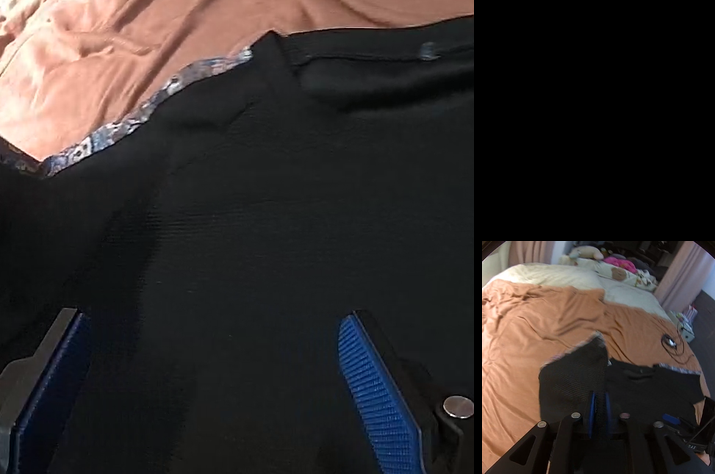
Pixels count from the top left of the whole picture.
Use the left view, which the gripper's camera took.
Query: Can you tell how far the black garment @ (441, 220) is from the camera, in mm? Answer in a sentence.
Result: The range from the camera to the black garment @ (441, 220) is 194 mm.
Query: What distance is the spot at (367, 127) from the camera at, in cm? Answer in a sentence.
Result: From the lens, the spot at (367, 127) is about 22.9 cm away.
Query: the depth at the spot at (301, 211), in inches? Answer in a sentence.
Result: From where the picture was taken, the spot at (301, 211) is about 9.0 in away.
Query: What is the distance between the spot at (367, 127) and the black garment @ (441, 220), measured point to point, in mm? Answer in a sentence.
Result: In the real scene, the spot at (367, 127) and the black garment @ (441, 220) are separated by 65 mm, point to point.
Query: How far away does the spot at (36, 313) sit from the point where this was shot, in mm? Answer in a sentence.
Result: The camera sees the spot at (36, 313) at a depth of 267 mm.
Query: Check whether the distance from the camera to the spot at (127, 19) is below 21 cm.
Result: no
